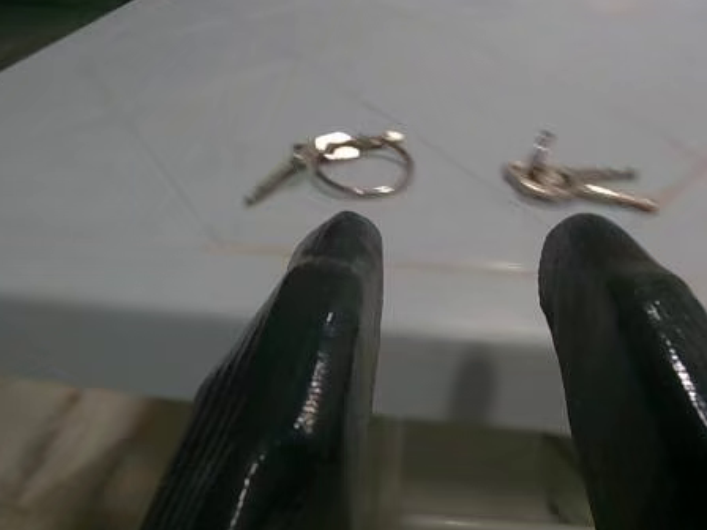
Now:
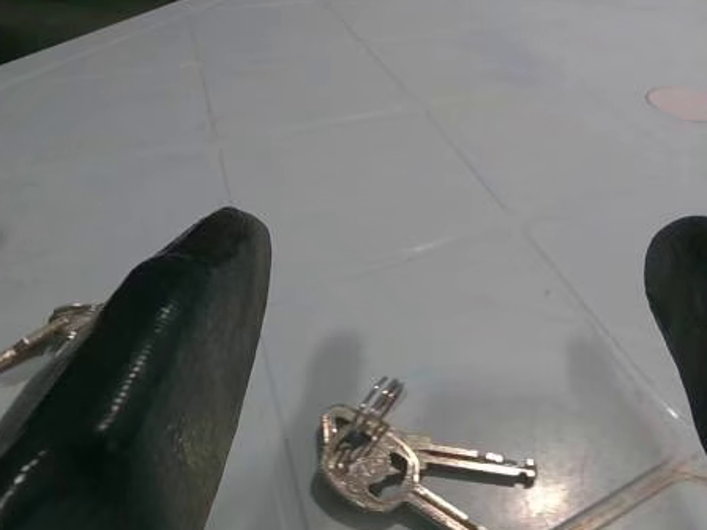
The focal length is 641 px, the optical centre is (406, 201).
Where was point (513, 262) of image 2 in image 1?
[557, 96]
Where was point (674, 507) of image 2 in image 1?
out of view
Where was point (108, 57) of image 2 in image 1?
[151, 23]
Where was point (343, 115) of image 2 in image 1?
[375, 38]
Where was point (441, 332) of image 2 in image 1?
[539, 130]
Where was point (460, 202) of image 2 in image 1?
[499, 73]
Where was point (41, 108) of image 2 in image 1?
[135, 58]
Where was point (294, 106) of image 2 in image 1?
[334, 37]
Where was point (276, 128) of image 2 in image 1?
[334, 50]
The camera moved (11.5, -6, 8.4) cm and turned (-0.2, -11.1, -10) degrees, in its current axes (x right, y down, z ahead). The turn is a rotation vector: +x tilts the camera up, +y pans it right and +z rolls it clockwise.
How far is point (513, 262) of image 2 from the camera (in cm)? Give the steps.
In image 1: (557, 96)
Lens distortion: small
Corrected for the turn = (557, 96) rotated by (0.2, 11.1, 10) degrees = (714, 127)
Shift in x = 714 − 513 = 201 px
Pixels from centre = 714 − 406 = 308 px
Depth = (focal length × move right − pixels from centre × move ahead) / shift = (641 × 11.5 − 308 × 8.4) / 201 = (7371.5 − 2587.2) / 201 = 4784.3 / 201 = 23.8 cm
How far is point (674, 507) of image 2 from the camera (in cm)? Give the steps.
In image 1: out of view, so can't triangulate
Depth by eye ≈ 15.6 cm
